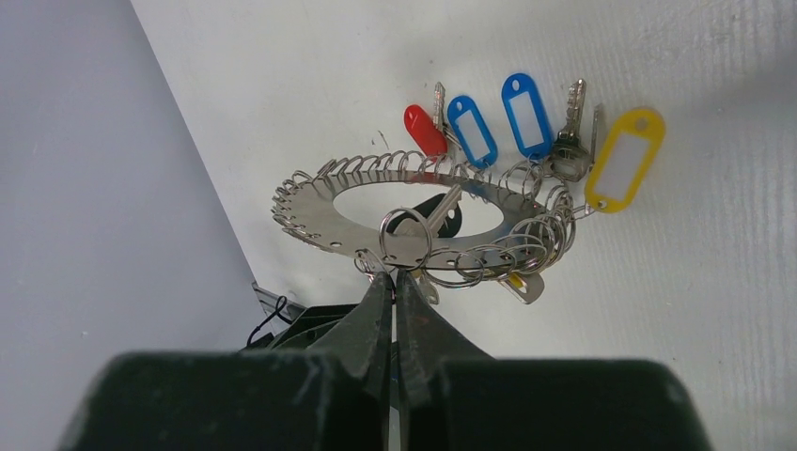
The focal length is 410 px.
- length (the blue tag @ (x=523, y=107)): 48 mm
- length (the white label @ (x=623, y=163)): 33 mm
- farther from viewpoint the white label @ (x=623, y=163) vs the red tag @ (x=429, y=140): The red tag
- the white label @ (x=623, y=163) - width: 14 mm
